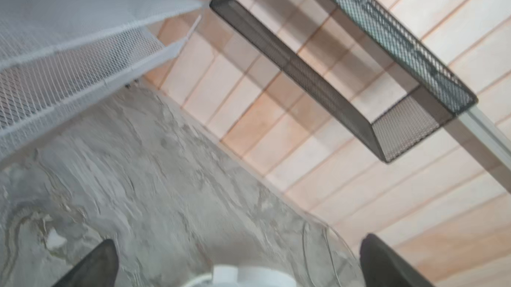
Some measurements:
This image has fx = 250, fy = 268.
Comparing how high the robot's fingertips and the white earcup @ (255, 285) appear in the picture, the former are higher.
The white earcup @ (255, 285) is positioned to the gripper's right.
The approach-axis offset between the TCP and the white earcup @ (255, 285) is 13 centimetres.
